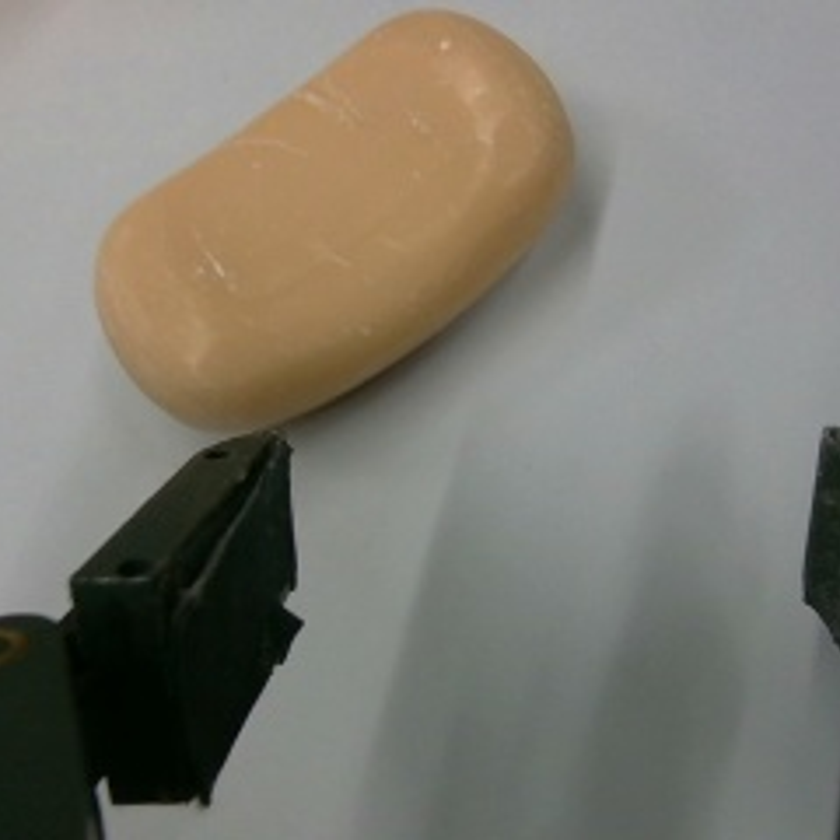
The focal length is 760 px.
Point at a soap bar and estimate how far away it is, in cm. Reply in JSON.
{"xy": [292, 264], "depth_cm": 13.6}
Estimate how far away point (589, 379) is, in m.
0.144
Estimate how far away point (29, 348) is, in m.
0.170
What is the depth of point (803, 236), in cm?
14.5
